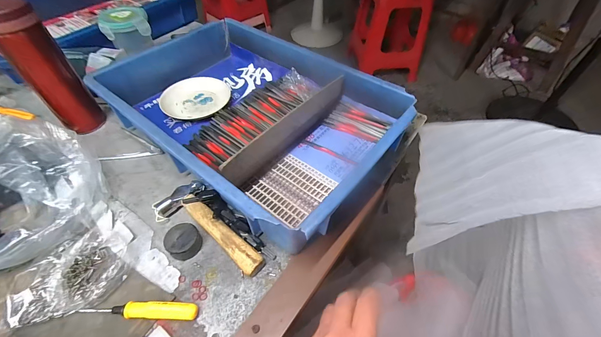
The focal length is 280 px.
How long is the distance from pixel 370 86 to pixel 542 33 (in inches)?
73.78

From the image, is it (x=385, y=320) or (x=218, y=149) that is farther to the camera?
(x=385, y=320)

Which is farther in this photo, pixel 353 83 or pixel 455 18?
pixel 455 18

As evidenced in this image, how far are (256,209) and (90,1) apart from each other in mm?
874

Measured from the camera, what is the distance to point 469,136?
13.88 inches

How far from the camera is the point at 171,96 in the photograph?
19.64 inches

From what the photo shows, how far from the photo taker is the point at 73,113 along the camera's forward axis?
43.5cm

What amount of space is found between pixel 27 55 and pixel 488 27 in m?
2.158

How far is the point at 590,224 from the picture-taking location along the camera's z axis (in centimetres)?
21.5

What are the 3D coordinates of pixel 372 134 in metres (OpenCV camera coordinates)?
(0.115, -0.055, 0.445)

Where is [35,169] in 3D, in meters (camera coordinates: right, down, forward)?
(-0.342, 0.001, 0.360)

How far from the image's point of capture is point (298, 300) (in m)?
0.293

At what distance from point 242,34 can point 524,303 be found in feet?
1.890

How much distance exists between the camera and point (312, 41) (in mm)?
2007

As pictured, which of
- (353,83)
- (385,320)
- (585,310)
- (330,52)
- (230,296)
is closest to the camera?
(585,310)

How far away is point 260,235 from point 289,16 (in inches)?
89.11

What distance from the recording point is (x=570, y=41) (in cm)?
180.0

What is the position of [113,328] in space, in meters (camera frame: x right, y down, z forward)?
(-0.184, 0.158, 0.274)

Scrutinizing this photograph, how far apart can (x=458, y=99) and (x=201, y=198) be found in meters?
1.778

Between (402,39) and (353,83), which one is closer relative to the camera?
(353,83)

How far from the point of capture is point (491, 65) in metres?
1.739

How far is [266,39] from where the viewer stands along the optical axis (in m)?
0.516

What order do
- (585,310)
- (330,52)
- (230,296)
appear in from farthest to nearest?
(330,52) > (230,296) > (585,310)
